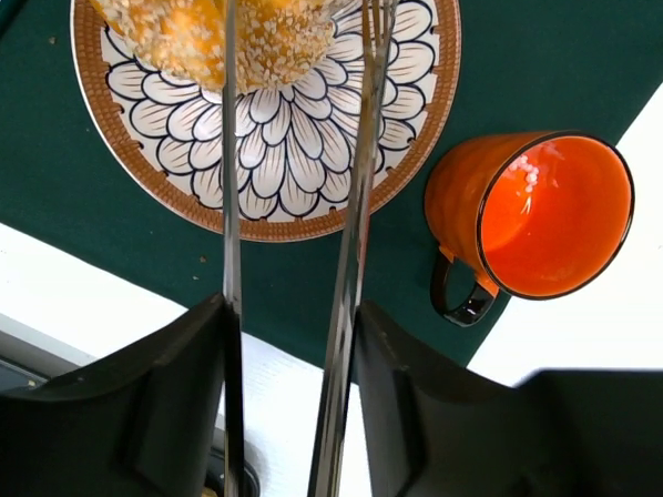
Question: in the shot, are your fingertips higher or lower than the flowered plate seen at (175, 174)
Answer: Lower

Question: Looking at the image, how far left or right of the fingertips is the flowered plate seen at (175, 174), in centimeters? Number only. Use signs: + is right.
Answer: -7.1

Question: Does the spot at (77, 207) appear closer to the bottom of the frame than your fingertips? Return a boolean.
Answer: False

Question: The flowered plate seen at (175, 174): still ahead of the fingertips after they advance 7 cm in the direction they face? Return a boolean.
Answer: True

